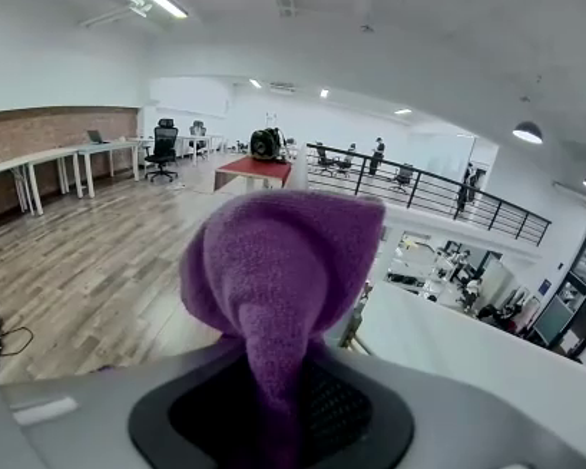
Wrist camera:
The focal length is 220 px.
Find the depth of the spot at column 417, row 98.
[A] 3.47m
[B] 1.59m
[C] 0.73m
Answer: [A]
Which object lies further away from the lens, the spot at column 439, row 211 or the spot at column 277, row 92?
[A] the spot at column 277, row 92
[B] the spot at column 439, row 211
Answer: [A]
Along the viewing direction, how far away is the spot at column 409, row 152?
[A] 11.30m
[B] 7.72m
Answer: [B]
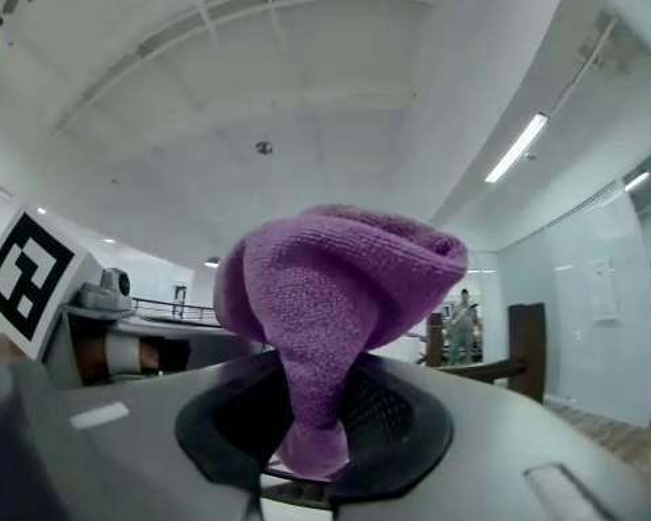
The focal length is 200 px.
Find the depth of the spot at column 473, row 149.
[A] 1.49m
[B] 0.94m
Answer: [B]
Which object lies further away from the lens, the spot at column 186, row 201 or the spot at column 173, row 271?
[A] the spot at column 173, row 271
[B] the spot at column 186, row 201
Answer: [A]
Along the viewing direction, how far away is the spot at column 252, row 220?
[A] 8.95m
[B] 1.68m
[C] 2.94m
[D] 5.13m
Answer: [D]
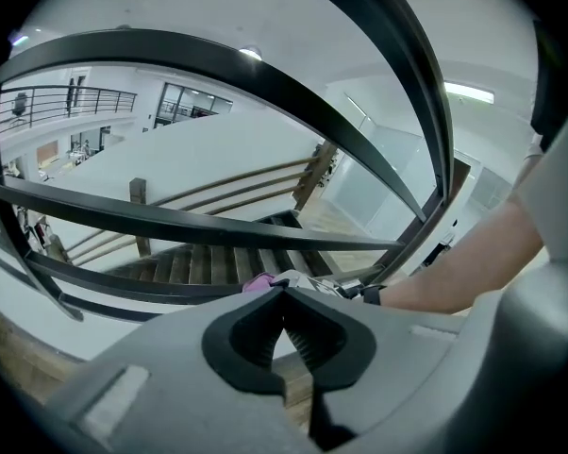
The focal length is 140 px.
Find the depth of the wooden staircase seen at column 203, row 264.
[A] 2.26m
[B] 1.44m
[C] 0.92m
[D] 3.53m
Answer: [B]
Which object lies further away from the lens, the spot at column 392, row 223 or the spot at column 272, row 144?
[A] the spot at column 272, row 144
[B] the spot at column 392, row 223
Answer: [B]
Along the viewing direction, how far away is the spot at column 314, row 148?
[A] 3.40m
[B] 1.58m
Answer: [B]
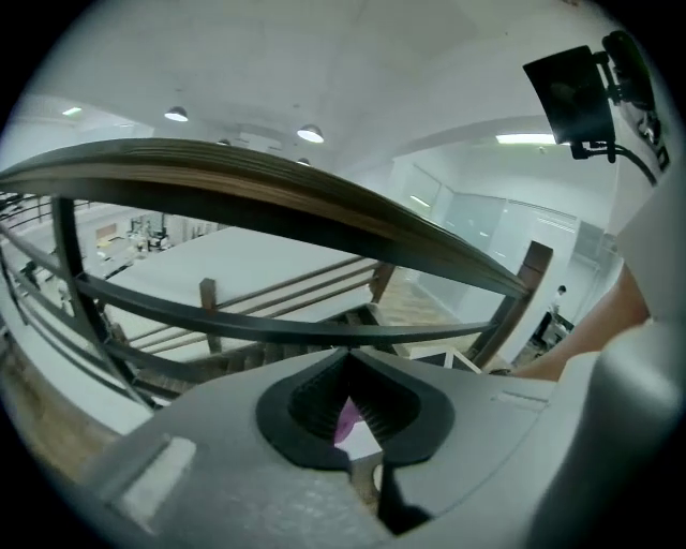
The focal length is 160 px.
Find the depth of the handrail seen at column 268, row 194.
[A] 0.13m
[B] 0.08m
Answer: [A]
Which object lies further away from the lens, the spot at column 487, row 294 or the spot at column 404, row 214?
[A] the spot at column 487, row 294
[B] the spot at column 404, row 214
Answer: [A]
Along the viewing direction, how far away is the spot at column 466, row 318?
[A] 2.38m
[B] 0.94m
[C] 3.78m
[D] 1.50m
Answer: [A]
